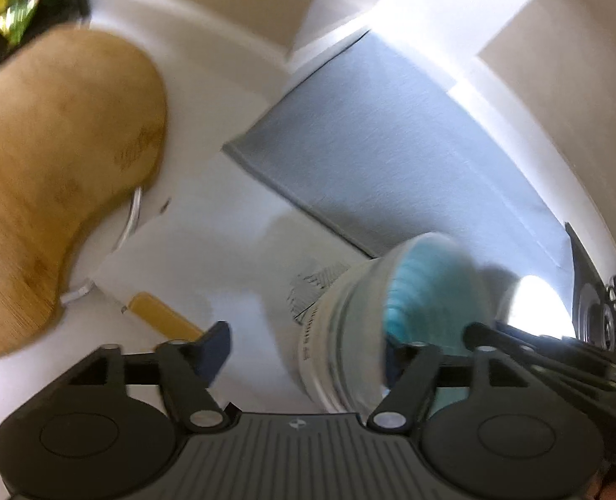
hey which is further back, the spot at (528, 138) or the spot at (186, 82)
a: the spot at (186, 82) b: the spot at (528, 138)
b
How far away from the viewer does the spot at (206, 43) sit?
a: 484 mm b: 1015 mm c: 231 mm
c
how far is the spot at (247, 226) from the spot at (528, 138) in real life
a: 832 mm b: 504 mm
b
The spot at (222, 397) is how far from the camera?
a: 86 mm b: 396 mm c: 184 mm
c
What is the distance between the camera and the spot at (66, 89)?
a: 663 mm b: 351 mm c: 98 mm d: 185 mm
d
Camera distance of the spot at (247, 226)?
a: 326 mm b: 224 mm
b
